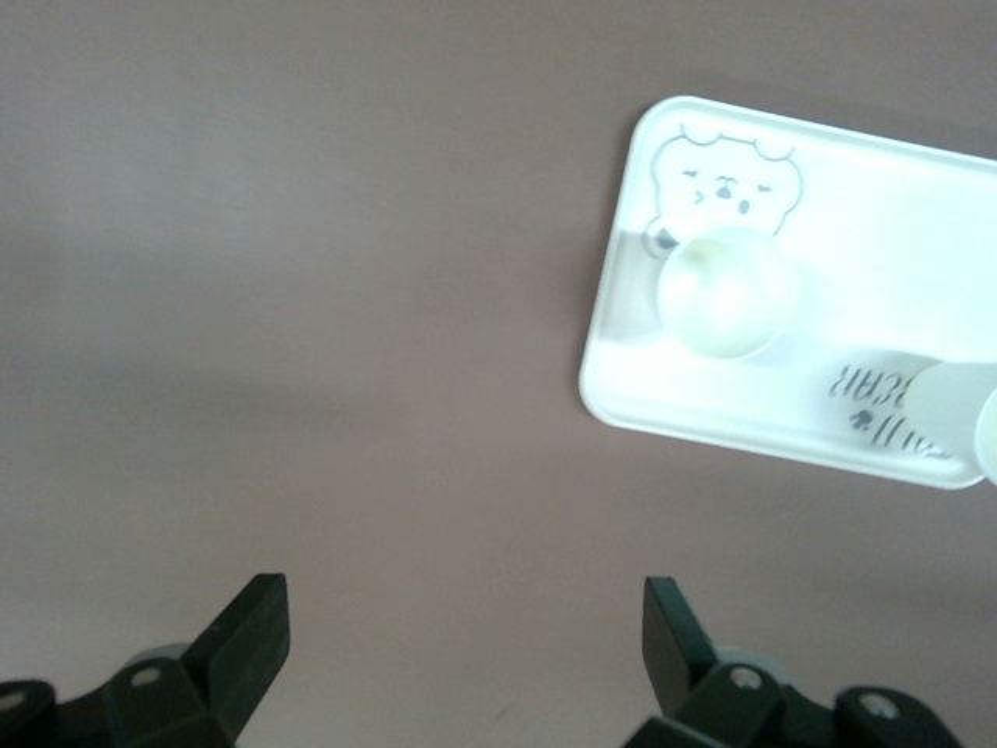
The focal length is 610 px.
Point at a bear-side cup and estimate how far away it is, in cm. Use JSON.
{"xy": [726, 290], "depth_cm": 40.8}
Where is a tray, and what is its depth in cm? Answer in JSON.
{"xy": [873, 204], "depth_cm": 40.0}
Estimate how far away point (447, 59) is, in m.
0.390
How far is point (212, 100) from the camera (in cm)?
39.6
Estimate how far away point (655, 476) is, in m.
0.436
